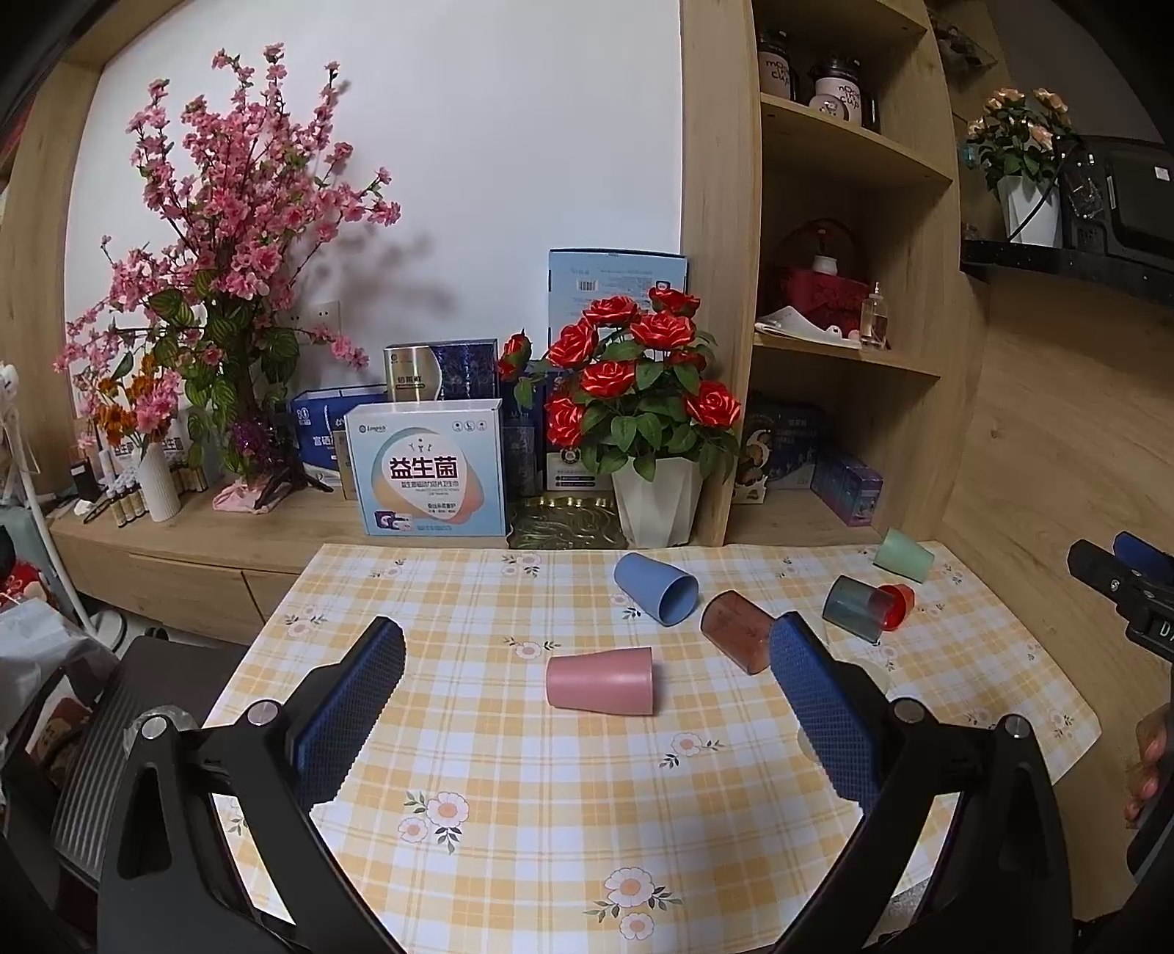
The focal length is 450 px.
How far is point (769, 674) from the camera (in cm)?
48.1
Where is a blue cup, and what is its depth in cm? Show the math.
Position in the image: (656, 587)
Endpoints: (641, 610), (671, 565)
Apparent size = sqrt((671 - 641)**2 + (610 - 565)**2) = 54 px
Real size ~ 7.0 cm
Distance = focal length * real size / apparent size = 450 * 7.0 / 54 = 58.3 cm
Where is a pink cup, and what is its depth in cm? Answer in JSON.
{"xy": [600, 680], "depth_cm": 41.2}
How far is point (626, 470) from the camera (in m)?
0.70
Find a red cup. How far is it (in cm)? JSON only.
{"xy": [899, 608], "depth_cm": 50.6}
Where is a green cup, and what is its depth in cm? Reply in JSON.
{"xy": [905, 555], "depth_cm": 62.9}
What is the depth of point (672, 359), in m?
0.56
